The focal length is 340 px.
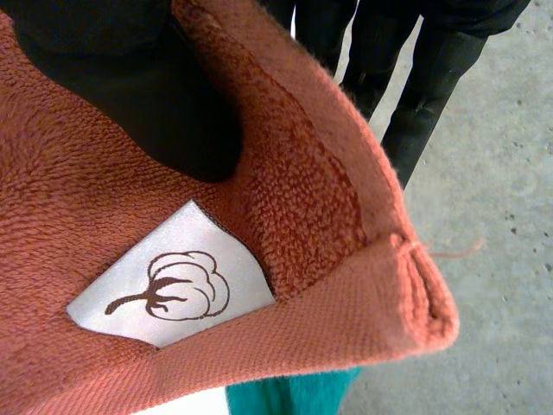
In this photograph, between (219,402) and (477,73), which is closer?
(219,402)

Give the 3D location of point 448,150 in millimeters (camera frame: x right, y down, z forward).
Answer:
(273, -85, 527)

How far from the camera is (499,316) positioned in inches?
22.31

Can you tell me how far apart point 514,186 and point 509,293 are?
180 millimetres

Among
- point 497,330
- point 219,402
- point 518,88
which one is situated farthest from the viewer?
point 497,330

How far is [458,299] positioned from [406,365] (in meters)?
0.186

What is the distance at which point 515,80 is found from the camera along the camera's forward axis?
46.4cm

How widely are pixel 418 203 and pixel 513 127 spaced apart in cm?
17.2

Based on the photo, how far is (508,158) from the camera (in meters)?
0.495

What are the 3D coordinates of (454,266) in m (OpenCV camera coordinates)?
(0.309, 0.106, 0.576)

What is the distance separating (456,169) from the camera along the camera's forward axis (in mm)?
531

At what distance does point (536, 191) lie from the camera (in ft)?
1.613

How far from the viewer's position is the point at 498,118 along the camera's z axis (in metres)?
0.486

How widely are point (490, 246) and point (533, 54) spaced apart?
0.927 feet

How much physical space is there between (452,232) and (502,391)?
31.2cm

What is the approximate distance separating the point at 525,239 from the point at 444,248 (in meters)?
0.115

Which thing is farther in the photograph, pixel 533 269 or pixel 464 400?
pixel 464 400

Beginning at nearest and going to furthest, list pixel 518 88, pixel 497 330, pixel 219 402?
pixel 219 402 < pixel 518 88 < pixel 497 330

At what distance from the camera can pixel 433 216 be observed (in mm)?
567

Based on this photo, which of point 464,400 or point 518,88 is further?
point 464,400

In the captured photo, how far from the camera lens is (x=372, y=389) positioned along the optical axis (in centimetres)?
73.2

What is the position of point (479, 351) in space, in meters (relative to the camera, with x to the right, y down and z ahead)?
(0.366, 0.261, 0.600)

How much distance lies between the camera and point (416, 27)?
1.627 feet
